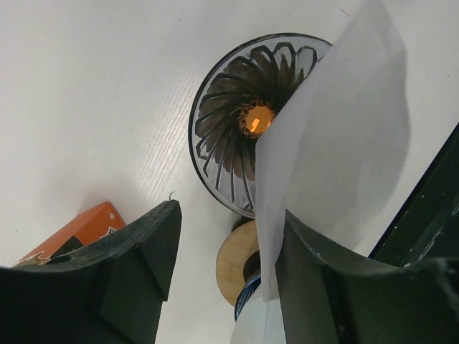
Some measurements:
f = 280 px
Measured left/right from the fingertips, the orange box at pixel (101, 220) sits 6.2 in to the left.
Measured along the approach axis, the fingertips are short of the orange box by 3.4 in.
